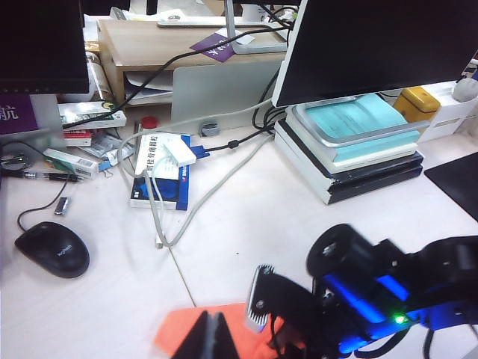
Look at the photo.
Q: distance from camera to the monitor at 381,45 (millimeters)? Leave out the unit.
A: 582
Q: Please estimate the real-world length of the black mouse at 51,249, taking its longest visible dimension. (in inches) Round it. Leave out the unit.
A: 4
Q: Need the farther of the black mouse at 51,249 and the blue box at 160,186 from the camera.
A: blue box
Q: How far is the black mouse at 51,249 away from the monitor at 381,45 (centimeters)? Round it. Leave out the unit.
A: 60
